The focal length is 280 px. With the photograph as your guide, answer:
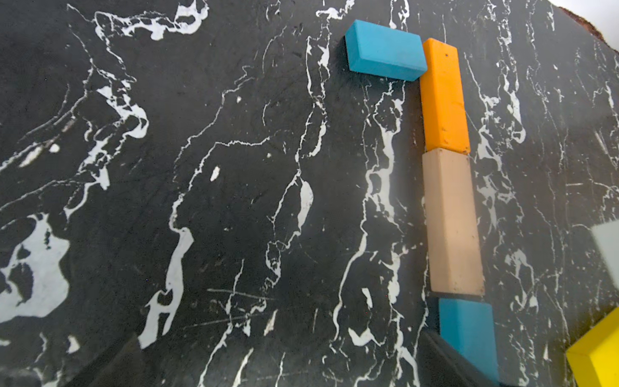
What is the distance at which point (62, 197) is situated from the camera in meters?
0.117

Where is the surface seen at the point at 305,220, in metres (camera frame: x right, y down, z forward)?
(-0.003, 0.014, 0.167)

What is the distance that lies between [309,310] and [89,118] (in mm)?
145

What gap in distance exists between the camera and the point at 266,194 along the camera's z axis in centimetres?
16.0

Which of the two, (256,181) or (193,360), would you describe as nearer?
(193,360)

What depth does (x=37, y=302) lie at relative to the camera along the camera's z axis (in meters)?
0.107

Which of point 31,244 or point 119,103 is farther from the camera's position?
point 119,103

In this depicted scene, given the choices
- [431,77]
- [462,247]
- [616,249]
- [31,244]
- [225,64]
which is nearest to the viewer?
[31,244]

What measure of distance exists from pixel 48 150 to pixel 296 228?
0.412 ft

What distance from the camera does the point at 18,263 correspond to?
10.6cm

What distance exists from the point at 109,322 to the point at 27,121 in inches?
3.70

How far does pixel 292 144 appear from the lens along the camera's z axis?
0.571 feet

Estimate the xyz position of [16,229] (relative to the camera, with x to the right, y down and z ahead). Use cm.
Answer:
(-12.4, 1.4, 10.8)

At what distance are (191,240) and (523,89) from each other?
331 mm

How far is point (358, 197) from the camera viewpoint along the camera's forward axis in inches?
7.34

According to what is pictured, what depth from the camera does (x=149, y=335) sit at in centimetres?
12.2

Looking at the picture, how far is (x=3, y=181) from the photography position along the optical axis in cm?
10.9

